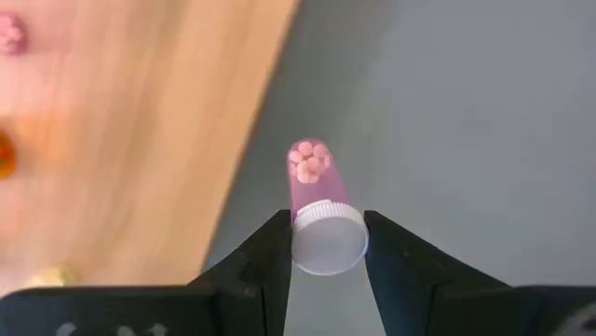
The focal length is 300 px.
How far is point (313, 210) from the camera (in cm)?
9.7
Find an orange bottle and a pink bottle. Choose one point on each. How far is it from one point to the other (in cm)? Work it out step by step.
Orange bottle: pixel (6, 148), depth ≈ 18.0 cm
Pink bottle: pixel (330, 237), depth ≈ 9.7 cm
Difference in the image plane ≈ 19.0 cm
Depth difference = 18.0 - 9.7 = 8.3 cm
Distance = sqrt(difference in the image plane^2 + depth difference^2) = sqrt(19.0^2 + 8.3^2) = 20.7 cm
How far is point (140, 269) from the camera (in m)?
0.210
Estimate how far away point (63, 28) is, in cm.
16.2
